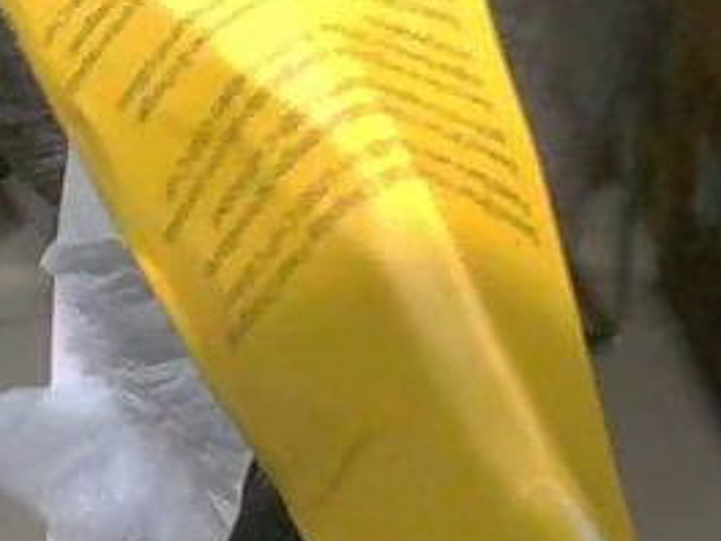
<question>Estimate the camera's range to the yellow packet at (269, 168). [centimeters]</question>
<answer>Looks like 6.6 cm.</answer>
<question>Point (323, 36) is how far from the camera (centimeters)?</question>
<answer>7.0 cm, roughly.</answer>
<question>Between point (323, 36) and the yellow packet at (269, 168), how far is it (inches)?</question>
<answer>~0.4 in</answer>
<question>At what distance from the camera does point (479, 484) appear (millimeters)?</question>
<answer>Point (479, 484) sits about 66 mm away.</answer>
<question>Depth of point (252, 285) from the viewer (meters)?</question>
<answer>Around 0.067 m.</answer>
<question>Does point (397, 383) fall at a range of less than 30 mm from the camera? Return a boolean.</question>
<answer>False</answer>
